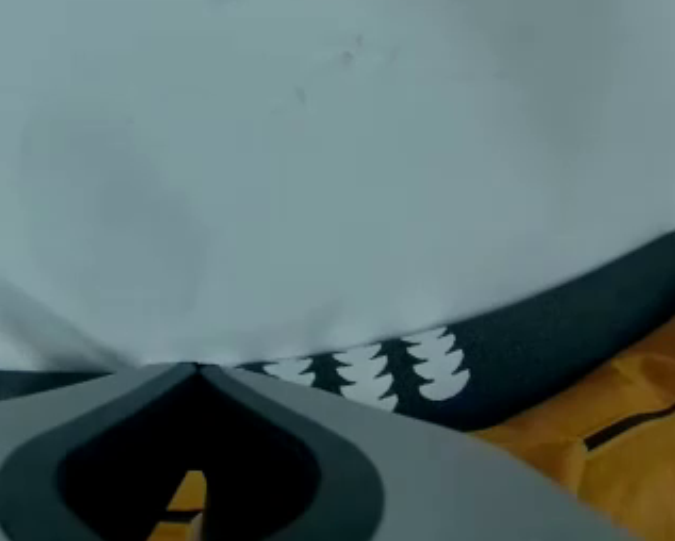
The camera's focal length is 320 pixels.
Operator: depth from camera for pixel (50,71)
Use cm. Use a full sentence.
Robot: Along the camera's viewing axis, pixel (50,71) is 9 centimeters out.
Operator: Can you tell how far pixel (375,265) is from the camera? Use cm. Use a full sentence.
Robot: The camera sees pixel (375,265) at a depth of 24 centimeters.
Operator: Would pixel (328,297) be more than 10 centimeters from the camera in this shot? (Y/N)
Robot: Y
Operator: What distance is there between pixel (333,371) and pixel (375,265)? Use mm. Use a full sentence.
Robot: distance from pixel (333,371) to pixel (375,265) is roughly 116 millimeters
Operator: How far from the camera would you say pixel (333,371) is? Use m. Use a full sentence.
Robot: Pixel (333,371) is at a depth of 0.30 meters.
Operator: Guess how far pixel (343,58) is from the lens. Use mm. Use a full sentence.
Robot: The estimated depth of pixel (343,58) from the camera is 142 millimeters.
